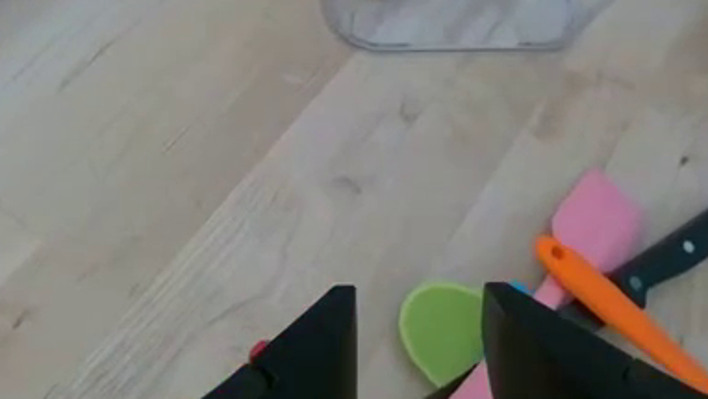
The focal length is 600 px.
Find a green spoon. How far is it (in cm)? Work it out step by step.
Position in the image: (442, 329)
Edges: (441, 283), (441, 388)
Size in the image = 388 − 283 = 105 px
Actual size ≈ 4.4 cm
Distance = focal length × actual size / size in the image = 600 × 4.4 / 105 = 25.1 cm
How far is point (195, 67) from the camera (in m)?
0.294
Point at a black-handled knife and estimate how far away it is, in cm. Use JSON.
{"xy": [688, 245], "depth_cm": 28.1}
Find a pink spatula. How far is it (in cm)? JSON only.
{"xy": [597, 212], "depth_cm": 29.1}
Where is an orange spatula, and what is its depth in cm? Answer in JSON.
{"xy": [623, 314], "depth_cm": 25.1}
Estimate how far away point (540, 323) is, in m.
0.087
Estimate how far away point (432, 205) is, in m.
0.287
